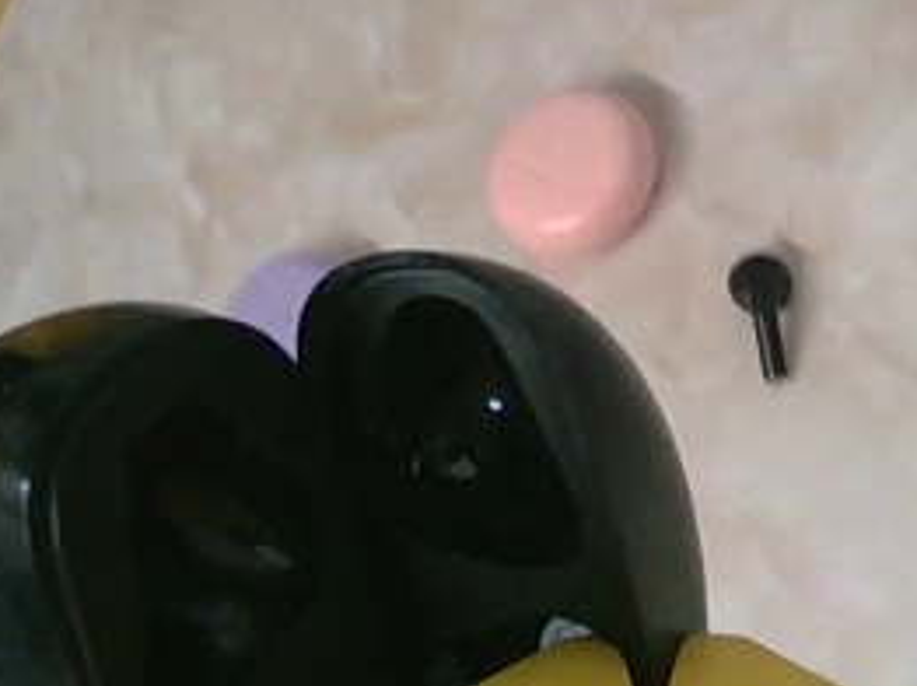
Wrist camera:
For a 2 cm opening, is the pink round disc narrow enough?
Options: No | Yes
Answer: No
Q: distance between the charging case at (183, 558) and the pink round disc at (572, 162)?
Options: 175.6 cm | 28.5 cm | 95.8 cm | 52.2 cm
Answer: 28.5 cm
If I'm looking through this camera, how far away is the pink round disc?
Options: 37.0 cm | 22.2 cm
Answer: 37.0 cm
